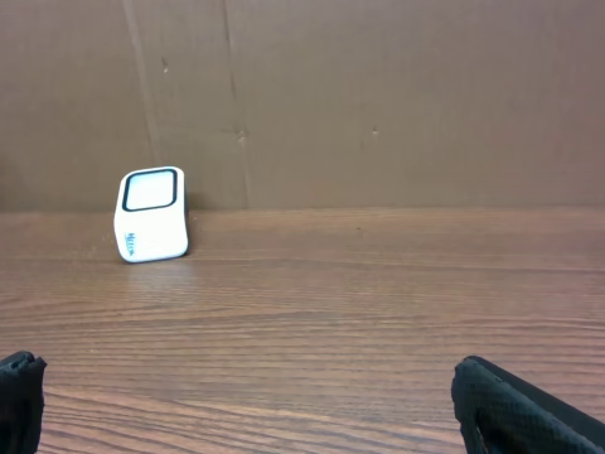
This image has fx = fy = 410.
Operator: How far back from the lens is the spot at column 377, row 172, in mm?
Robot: About 608 millimeters from the camera.
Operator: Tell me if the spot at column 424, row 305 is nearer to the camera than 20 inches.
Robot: yep
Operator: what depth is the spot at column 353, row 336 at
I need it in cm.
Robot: Roughly 37.7 centimeters from the viewpoint.
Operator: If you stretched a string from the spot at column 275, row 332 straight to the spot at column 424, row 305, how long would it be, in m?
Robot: Looks like 0.148 meters.
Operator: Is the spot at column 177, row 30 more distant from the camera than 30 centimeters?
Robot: yep
